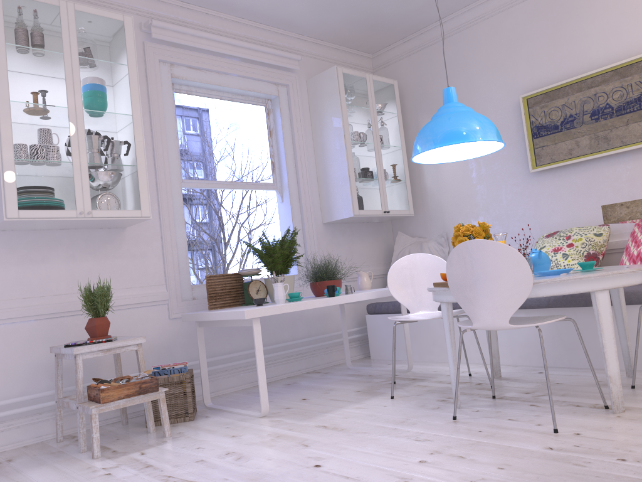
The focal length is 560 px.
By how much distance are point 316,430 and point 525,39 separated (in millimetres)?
3513

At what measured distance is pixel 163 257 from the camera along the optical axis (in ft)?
12.8

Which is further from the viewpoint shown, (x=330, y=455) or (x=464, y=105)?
(x=464, y=105)

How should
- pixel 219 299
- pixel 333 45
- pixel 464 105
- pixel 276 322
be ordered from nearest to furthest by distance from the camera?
pixel 464 105 < pixel 219 299 < pixel 276 322 < pixel 333 45

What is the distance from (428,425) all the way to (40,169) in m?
2.45

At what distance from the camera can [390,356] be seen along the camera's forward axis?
469cm

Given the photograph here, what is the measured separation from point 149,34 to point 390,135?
2248mm

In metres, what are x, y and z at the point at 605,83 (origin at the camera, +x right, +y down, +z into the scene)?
(2.05, -1.13, 3.99)

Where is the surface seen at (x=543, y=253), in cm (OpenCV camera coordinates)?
(126, 7, 314)

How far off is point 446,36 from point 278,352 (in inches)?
125

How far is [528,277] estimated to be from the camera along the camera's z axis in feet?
7.92

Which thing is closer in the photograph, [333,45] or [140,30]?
[140,30]

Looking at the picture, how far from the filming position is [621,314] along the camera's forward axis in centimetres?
311

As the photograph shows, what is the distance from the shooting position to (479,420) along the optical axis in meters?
2.62

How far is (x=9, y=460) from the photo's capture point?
286 centimetres

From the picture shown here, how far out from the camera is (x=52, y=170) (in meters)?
3.10

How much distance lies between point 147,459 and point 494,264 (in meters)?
1.83

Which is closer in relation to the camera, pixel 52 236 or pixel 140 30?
pixel 52 236

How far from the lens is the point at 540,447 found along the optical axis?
7.09 feet

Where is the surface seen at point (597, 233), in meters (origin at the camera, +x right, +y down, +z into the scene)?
(1.95, -0.05, 3.91)

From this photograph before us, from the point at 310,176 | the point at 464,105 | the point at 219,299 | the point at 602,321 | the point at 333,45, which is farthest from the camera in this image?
the point at 333,45

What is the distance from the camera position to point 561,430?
234 centimetres

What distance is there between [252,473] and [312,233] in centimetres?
282
